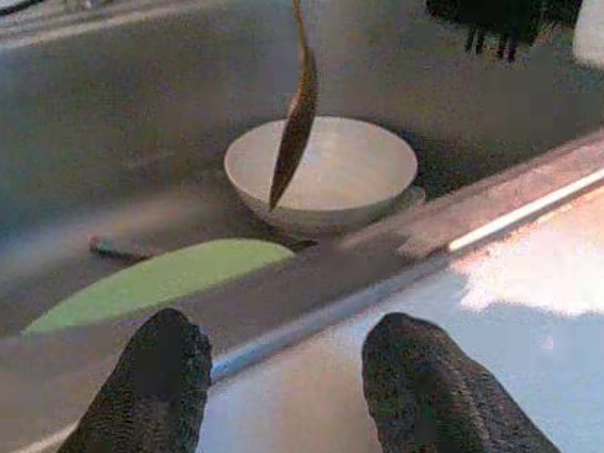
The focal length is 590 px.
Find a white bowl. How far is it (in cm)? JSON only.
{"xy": [359, 164], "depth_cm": 51.0}
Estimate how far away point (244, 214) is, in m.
0.518
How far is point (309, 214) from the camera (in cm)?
45.3
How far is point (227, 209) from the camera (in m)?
0.523
